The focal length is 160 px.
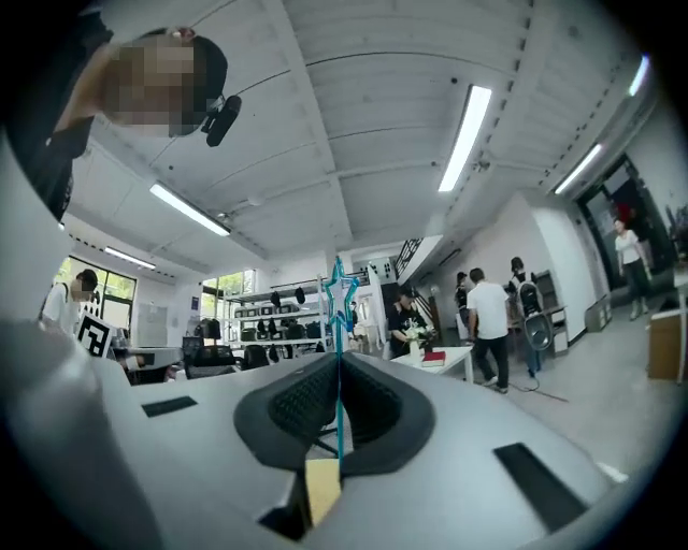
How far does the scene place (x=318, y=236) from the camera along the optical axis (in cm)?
314.3

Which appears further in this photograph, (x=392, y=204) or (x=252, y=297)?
(x=252, y=297)

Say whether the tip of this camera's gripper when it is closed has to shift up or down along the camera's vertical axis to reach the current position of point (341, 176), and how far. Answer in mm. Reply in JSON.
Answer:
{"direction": "up", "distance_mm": 1249}

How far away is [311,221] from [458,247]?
4.05m

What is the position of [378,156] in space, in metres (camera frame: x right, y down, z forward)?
(0.408, -1.326, 1.603)

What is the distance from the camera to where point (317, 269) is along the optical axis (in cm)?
750.3

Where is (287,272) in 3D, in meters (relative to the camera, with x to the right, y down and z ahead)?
(-2.730, 0.013, 7.701)

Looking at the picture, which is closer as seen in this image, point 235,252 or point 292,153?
point 292,153

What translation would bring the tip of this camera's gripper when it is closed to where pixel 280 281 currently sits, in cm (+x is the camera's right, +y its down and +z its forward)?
(-309.7, 43.6, 754.0)

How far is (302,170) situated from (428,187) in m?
1.81

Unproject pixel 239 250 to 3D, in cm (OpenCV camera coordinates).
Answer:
(-226.8, -46.3, 316.9)

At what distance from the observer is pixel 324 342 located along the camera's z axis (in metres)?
2.13

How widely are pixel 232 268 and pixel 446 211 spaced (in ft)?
16.00

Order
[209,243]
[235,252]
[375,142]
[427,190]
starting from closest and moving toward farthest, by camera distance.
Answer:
[375,142] → [427,190] → [209,243] → [235,252]

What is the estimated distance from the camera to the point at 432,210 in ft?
8.65

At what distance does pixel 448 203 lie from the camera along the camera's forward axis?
2.48 metres

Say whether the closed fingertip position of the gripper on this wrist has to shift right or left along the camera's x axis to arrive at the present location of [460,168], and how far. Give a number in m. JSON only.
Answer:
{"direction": "right", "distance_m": 1.223}

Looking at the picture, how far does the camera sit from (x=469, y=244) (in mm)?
3666

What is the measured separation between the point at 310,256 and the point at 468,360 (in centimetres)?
310.6

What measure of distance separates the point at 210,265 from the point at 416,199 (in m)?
4.92

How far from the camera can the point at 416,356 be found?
120.3cm

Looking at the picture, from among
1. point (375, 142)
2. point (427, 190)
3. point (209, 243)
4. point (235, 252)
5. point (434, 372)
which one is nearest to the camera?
point (434, 372)

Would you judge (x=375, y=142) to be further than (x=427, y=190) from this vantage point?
No

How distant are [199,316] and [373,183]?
6427 millimetres

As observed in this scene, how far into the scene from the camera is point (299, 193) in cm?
203.6

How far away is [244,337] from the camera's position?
2.64 meters

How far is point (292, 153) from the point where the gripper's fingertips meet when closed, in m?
1.95
